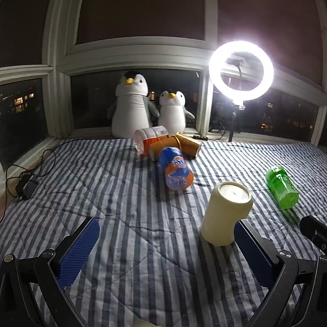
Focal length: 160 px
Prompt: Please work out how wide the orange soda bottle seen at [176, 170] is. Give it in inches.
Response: I'd put it at 2.3 inches.

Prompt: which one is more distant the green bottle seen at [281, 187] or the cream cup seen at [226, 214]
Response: The green bottle is the farther one.

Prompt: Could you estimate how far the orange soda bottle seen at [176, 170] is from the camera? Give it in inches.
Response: Approximately 14.3 inches.

